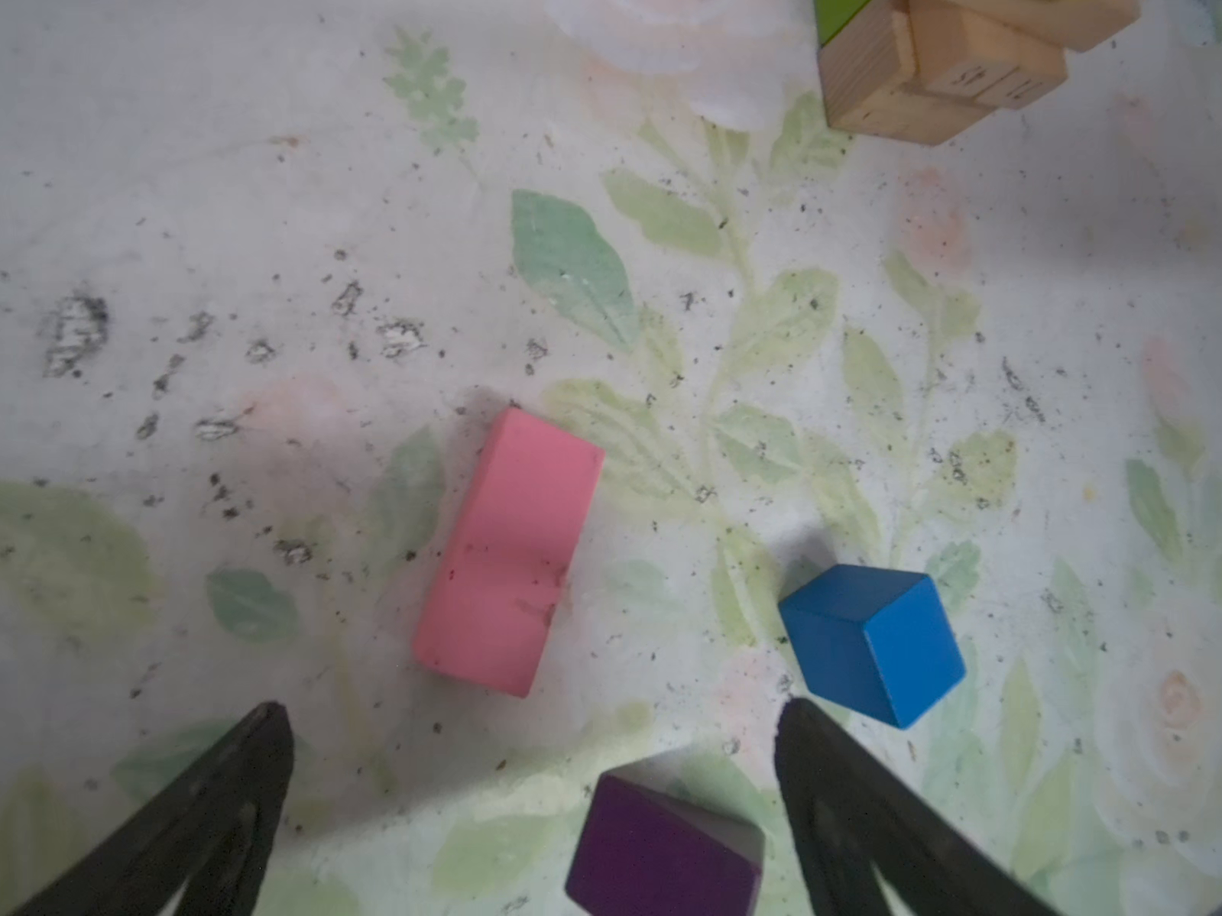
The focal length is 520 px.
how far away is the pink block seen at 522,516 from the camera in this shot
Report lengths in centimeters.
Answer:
12.6
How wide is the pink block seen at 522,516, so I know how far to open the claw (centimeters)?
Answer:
3.0
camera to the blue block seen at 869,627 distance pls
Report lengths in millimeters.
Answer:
138
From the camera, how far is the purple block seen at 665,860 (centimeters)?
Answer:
12.6
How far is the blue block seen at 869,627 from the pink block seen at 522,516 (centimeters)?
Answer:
9.8
